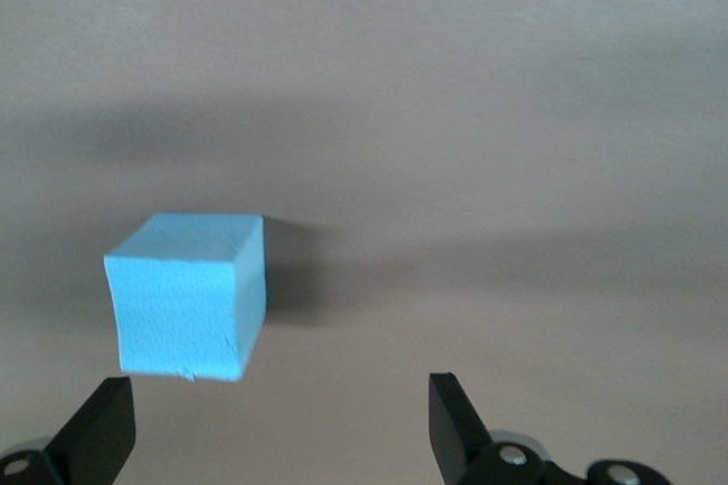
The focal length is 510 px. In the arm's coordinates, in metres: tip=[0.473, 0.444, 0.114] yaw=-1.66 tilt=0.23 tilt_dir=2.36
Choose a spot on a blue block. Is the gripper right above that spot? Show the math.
Blue block: pixel (186, 293)
Spot straight below the gripper: (323, 256)
Error right in the image ≈ -0.045 m
Error up in the image ≈ 0.013 m, after correcting for the viewing angle (in raw pixels, the point is below the landing spot)
Image right, in the arm's axes = (cos(yaw), sin(yaw)) = (cos(-1.66), sin(-1.66)) = (-0.089, -0.996)
Image up, in the arm's axes = (-sin(yaw), cos(yaw)) = (0.996, -0.089)
Move = error right · image right + error up · image up = -0.045 · (-0.089, -0.996) + 0.013 · (0.996, -0.089) = (0.017, 0.044) m
Goal = tip + move = (0.473, 0.444) + (0.017, 0.044) = (0.490, 0.488) m
Distance to move = √(0.017² + 0.044²) = 0.047 m
Lined up (within 0.02 m)? 0.047 ≥ 0.02, so no
